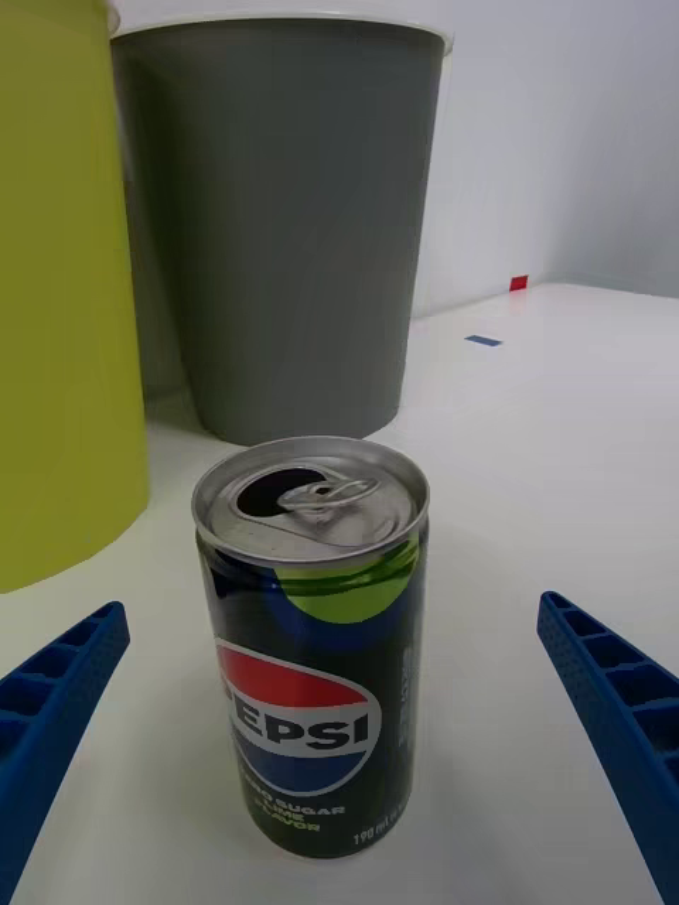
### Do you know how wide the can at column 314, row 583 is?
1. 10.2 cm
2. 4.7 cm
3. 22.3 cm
2

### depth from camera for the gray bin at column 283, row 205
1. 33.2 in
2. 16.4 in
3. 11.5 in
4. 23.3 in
3

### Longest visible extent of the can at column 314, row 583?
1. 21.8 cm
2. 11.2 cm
2

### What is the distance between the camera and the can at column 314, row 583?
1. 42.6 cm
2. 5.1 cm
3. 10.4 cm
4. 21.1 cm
3

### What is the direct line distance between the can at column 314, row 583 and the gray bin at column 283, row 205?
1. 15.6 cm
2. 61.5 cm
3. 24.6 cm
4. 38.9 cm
3

